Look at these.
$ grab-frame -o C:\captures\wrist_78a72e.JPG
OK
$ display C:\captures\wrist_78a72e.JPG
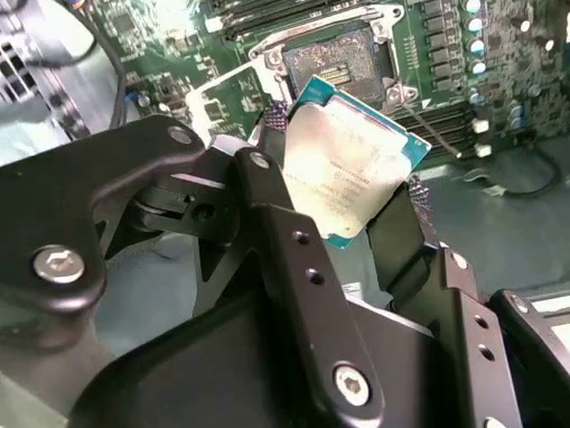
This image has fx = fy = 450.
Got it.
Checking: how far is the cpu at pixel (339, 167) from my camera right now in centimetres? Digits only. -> 14.4
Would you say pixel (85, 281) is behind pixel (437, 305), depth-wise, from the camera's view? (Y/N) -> N
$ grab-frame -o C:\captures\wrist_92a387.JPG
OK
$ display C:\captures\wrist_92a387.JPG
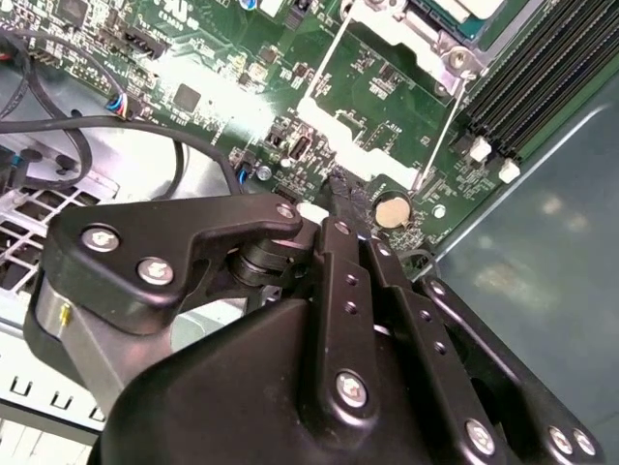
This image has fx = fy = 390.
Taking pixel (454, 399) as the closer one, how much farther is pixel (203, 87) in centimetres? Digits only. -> 11.4
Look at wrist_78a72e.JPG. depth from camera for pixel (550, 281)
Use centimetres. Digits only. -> 22.5
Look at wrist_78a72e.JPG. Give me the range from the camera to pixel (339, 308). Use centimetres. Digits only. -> 7.4
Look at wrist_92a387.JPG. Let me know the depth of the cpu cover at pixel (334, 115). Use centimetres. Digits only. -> 19.1
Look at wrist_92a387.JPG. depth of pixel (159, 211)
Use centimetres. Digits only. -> 8.6
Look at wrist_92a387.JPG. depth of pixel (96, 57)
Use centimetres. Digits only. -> 17.8
